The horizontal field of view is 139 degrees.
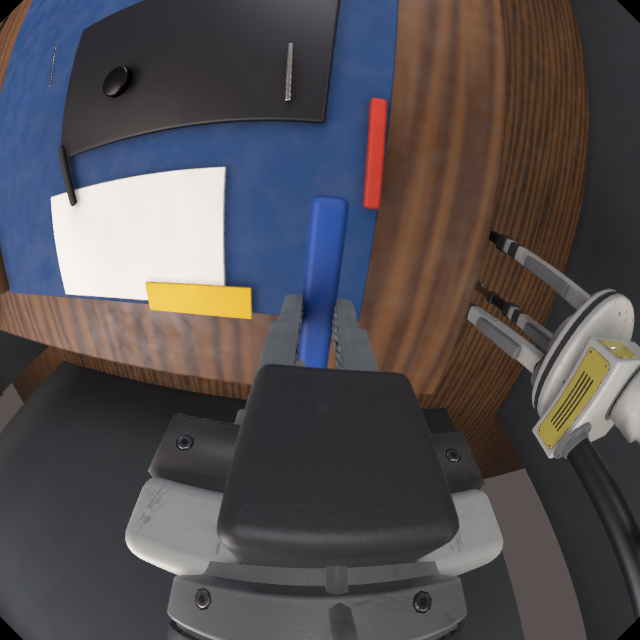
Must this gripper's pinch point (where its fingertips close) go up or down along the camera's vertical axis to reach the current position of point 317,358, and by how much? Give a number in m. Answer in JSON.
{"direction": "down", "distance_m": 0.033}

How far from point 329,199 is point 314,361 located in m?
0.103

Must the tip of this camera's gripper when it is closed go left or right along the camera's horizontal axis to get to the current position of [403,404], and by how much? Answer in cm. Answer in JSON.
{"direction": "right", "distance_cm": 1.6}

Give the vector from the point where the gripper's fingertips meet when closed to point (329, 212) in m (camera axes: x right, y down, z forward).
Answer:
(0.006, -0.049, -0.039)

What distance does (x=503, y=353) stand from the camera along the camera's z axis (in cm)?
135.7

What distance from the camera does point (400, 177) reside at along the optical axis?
299 millimetres

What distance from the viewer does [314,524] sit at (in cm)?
2.4

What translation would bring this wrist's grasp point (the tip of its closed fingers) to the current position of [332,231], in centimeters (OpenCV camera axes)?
(0.8, -4.0, -3.4)

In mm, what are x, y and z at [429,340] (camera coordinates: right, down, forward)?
(185, 35, 419)

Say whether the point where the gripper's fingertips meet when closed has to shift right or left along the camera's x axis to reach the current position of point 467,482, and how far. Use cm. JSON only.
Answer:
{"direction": "right", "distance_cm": 3.7}

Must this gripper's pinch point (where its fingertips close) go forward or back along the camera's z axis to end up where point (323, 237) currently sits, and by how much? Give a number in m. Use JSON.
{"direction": "back", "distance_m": 0.032}

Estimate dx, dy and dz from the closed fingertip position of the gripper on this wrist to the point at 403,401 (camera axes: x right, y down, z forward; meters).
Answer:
(0.016, 0.022, -0.125)

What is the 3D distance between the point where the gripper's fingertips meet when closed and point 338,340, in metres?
0.045

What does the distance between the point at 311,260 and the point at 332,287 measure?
0.066 ft

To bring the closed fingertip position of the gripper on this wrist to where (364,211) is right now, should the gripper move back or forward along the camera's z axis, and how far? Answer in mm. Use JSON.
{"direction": "forward", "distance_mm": 147}

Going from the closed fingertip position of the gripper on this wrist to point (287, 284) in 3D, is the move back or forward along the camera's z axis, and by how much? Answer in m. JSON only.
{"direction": "forward", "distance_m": 0.195}

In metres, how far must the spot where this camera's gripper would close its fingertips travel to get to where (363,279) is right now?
0.207

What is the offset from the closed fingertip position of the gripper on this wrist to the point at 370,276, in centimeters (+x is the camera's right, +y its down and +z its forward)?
(7.3, -5.4, 19.8)

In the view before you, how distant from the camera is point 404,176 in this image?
11.73 inches

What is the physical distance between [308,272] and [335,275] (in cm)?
1.5
